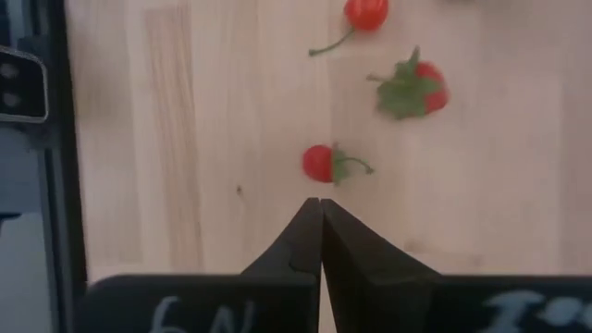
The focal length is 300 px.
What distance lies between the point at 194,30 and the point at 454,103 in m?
0.18

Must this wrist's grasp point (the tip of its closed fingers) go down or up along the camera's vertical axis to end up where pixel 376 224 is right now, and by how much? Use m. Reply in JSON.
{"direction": "down", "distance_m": 0.022}

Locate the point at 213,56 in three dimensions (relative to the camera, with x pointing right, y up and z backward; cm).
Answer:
(-5.8, 7.6, -20.9)

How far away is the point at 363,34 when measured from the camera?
0.20 metres

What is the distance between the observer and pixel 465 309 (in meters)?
0.03

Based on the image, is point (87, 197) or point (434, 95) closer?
point (434, 95)

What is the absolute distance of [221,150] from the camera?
0.21 metres

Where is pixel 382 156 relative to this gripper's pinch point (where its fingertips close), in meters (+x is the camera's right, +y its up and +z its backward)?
(0.048, 0.024, -0.092)

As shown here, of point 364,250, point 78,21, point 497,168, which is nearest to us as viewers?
point 364,250

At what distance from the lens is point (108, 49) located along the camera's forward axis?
21.7 cm

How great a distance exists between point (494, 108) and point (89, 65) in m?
0.28

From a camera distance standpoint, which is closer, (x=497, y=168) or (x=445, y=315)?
(x=445, y=315)

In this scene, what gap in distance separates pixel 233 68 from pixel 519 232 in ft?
0.72

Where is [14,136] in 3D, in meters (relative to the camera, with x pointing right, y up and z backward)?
(-0.212, 0.022, -0.224)

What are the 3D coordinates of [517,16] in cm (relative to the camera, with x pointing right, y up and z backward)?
(14.0, 9.4, -18.7)

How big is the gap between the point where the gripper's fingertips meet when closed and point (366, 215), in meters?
0.10

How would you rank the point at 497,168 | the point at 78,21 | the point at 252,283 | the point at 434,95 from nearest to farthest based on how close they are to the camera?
the point at 252,283
the point at 434,95
the point at 497,168
the point at 78,21

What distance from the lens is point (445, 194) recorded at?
19.9cm

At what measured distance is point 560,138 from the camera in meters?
0.19

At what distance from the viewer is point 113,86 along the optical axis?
0.716 ft

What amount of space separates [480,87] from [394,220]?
0.338 feet

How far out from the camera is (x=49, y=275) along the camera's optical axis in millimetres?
230

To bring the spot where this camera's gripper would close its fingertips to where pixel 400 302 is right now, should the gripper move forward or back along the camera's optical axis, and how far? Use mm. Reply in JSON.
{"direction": "back", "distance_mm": 61}

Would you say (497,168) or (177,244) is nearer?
(497,168)

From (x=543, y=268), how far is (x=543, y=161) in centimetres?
7.1

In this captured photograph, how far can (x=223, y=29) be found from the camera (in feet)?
0.68

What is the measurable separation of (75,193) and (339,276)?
0.756 ft
